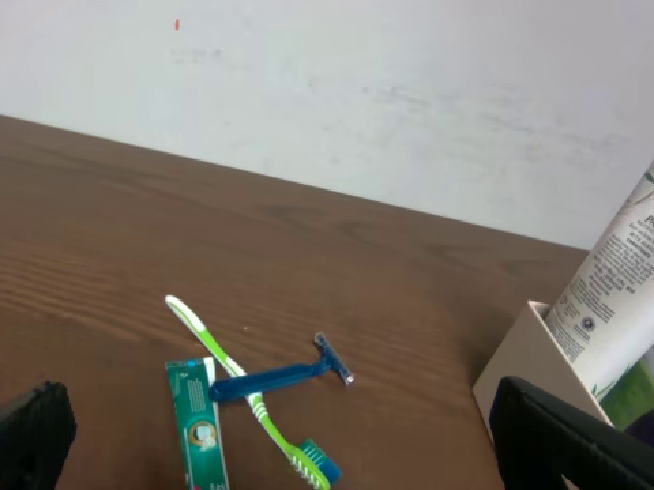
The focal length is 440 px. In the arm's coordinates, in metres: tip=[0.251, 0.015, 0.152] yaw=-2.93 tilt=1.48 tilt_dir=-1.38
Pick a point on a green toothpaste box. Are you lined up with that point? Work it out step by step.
Green toothpaste box: at (191, 373)
Where the gripper would land if it went straight down: below the image
Gap right in the image ≈ -0.021 m
Gap up in the image ≈ 0.142 m
Image right, in the arm's axes = (cos(yaw), sin(yaw)) = (cos(-2.93), sin(-2.93)) = (-0.978, -0.210)
Image up, in the arm's axes = (-sin(yaw), cos(yaw)) = (0.210, -0.978)
Move = gap right · image right + gap up · image up = -0.021 · (-0.978, -0.210) + 0.142 · (0.210, -0.978) = (0.050, -0.134) m
New position = tip + move = (0.251, 0.015) + (0.050, -0.134) = (0.301, -0.119) m
Distance to move = √(0.050² + (-0.134)²) = 0.143 m
Lined up (within 0.02 m)? 0.143 ≥ 0.02, so no
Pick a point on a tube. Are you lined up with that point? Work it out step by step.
Tube: at (636, 286)
Where the gripper would land if it went straight down: below the image
Gap right in the image ≈ 0.211 m
Gap up in the image ≈ 0.131 m
Image right, in the arm's axes = (cos(yaw), sin(yaw)) = (cos(-2.93), sin(-2.93)) = (-0.978, -0.210)
Image up, in the arm's axes = (-sin(yaw), cos(yaw)) = (0.210, -0.978)
Move = gap right · image right + gap up · image up = 0.211 · (-0.978, -0.210) + 0.131 · (0.210, -0.978) = (-0.179, -0.172) m
New position = tip + move = (0.251, 0.015) + (-0.179, -0.172) = (0.072, -0.157) m
Distance to move = √((-0.179)² + (-0.172)²) = 0.248 m
Lined up (within 0.02 m)? 0.248 ≥ 0.02, so no
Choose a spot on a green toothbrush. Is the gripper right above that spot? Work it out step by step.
Green toothbrush: at (305, 456)
Where the gripper would land if it went straight down: below the image
Gap right in the image ≈ 0.055 m
Gap up in the image ≈ 0.093 m
Image right, in the arm's axes = (cos(yaw), sin(yaw)) = (cos(-2.93), sin(-2.93)) = (-0.978, -0.210)
Image up, in the arm's axes = (-sin(yaw), cos(yaw)) = (0.210, -0.978)
Move = gap right · image right + gap up · image up = 0.055 · (-0.978, -0.210) + 0.093 · (0.210, -0.978) = (-0.034, -0.103) m
New position = tip + move = (0.251, 0.015) + (-0.034, -0.103) = (0.217, -0.088) m
Distance to move = √((-0.034)² + (-0.103)²) = 0.108 m
Lined up (within 0.02 m)? 0.108 ≥ 0.02, so no
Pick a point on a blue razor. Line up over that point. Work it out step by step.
Blue razor: at (233, 388)
Where the gripper would land if it went straight down: below the image
Gap right in the image ≈ 0.008 m
Gap up in the image ≈ 0.131 m
Image right, in the arm's axes = (cos(yaw), sin(yaw)) = (cos(-2.93), sin(-2.93)) = (-0.978, -0.210)
Image up, in the arm's axes = (-sin(yaw), cos(yaw)) = (0.210, -0.978)
Move = gap right · image right + gap up · image up = 0.008 · (-0.978, -0.210) + 0.131 · (0.210, -0.978) = (0.020, -0.130) m
New position = tip + move = (0.251, 0.015) + (0.020, -0.130) = (0.271, -0.115) m
Distance to move = √(0.020² + (-0.130)²) = 0.132 m
Lined up to begin with (within 0.02 m)? 0.132 ≥ 0.02, so no
